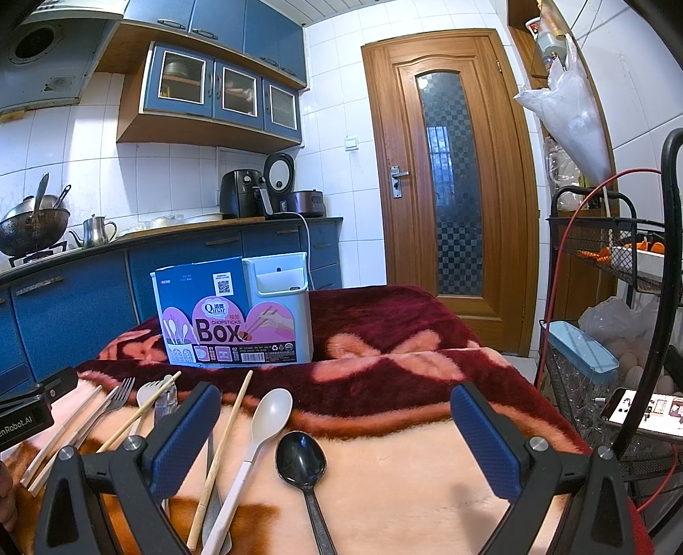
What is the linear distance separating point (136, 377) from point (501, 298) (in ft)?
5.063

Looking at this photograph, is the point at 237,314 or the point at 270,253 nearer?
the point at 237,314

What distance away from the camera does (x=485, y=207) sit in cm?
128.9

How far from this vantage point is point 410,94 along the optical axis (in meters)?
1.308

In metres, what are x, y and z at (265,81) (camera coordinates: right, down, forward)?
(-0.434, -1.179, 1.324)

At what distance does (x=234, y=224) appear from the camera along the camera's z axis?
0.967 meters

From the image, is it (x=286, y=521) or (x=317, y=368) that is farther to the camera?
(x=317, y=368)

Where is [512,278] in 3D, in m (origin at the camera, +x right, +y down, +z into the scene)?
(0.901, -0.015, 1.282)

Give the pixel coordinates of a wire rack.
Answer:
(621,353)

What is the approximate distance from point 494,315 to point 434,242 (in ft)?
1.690

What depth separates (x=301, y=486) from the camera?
0.392ft

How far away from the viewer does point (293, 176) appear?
5.776ft

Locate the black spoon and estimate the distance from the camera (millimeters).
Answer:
(304, 462), 133 millimeters

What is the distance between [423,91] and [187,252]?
1.444 metres

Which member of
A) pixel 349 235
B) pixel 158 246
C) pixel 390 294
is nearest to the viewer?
pixel 390 294

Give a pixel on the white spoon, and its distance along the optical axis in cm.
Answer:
(261, 435), 16.2 cm

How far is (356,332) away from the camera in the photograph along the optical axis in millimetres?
355

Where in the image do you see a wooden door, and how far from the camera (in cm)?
[447, 179], 134.7 cm

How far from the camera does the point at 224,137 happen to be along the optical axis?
50.95 inches

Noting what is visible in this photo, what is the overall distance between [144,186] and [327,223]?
1.020 meters

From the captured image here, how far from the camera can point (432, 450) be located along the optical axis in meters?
0.143

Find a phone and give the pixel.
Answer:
(653,412)
